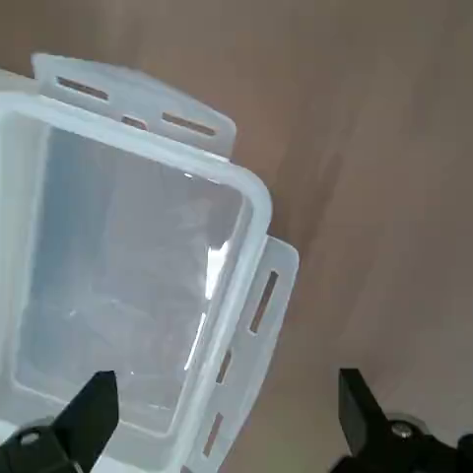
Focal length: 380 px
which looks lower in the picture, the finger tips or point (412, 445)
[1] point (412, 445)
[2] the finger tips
1
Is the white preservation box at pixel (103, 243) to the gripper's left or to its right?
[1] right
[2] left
2
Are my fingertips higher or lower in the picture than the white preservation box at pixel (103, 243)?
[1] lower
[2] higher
1
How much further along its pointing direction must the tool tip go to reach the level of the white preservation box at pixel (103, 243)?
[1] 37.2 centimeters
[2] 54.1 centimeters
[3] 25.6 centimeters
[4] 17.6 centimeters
4
